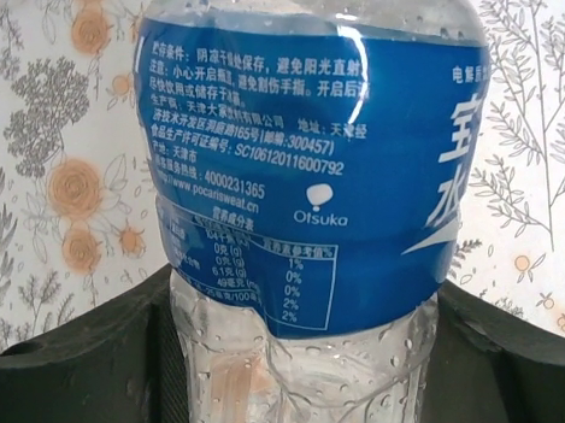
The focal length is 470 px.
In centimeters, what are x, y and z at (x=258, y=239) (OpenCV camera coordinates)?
(-0.3, 0.4, 7.0)

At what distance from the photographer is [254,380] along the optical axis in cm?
9.0

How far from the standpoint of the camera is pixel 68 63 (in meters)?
0.321

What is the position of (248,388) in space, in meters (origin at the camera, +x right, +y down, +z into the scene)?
(-0.006, 0.034, 0.091)

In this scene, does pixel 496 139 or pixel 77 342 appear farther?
pixel 496 139

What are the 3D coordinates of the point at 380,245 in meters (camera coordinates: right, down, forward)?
(0.014, 0.005, 0.069)

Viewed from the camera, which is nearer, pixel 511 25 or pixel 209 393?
pixel 209 393

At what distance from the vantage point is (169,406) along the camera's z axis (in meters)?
0.109

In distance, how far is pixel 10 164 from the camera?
0.334 meters

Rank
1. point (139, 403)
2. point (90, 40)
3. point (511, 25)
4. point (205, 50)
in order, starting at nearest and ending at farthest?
1. point (205, 50)
2. point (139, 403)
3. point (511, 25)
4. point (90, 40)

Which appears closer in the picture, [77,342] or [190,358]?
[77,342]

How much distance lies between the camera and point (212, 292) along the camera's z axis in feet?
0.271

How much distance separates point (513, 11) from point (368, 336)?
0.852ft

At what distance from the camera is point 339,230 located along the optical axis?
6.6 cm

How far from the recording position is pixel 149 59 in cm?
6.9

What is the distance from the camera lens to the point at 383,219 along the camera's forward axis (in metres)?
0.066

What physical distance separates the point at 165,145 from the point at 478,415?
0.214 ft

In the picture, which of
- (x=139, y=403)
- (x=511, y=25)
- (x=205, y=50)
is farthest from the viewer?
(x=511, y=25)

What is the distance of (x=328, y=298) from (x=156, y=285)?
57 mm

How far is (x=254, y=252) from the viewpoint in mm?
71

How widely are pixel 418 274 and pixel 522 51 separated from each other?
0.796 ft

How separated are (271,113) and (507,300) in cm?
26.1

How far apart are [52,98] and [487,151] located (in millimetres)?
286
